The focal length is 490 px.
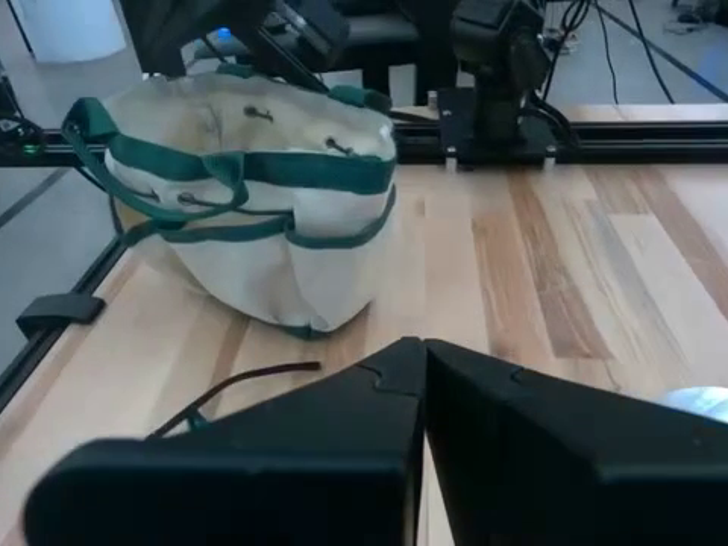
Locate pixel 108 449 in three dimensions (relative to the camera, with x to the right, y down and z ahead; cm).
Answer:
(-2.0, 1.4, 3.9)

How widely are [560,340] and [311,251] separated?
188 mm

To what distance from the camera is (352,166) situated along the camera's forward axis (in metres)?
0.269

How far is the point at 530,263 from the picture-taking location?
412mm

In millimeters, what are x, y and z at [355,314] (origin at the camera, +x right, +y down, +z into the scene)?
(-6, 32, 374)

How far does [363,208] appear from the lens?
28.1cm

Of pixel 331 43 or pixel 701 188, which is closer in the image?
pixel 331 43

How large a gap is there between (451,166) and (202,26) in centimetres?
29.2

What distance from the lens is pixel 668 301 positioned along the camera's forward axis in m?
0.368

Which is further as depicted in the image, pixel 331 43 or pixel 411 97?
pixel 411 97

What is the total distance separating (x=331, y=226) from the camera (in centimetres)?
28.2

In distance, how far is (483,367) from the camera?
0.264 ft

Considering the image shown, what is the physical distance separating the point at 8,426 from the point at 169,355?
0.333 ft

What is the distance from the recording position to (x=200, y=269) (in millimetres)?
317

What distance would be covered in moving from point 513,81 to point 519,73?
0.49 inches

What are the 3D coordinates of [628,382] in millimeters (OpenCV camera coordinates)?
(171, 71, 311)

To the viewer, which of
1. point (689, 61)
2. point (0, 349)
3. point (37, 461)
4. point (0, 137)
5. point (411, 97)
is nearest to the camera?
point (37, 461)

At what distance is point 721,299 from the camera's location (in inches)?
14.41

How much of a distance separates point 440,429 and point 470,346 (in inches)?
10.40

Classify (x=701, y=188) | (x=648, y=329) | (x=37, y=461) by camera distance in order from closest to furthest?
(x=37, y=461) < (x=648, y=329) < (x=701, y=188)

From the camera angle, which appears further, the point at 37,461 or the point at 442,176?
the point at 442,176

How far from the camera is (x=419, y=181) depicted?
530mm

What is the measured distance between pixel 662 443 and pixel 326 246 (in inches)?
9.76
